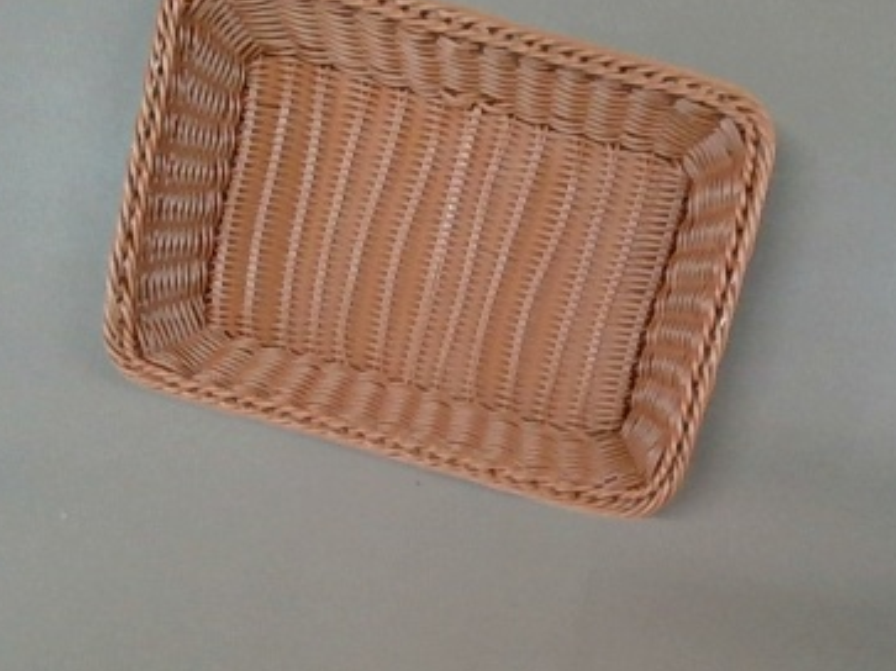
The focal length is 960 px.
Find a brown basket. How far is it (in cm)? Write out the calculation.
Position in the image: (428, 233)
Edges: (132, 151), (728, 317)
Size in the image = sqrt((728 - 132)**2 + (317 - 151)**2) = 619 px
True size ~ 34.4 cm
Depth = focal length * true size / size in the image = 960 * 34.4 / 619 = 53.4 cm
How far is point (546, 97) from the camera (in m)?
0.546
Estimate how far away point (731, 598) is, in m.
0.615
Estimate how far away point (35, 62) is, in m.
0.581
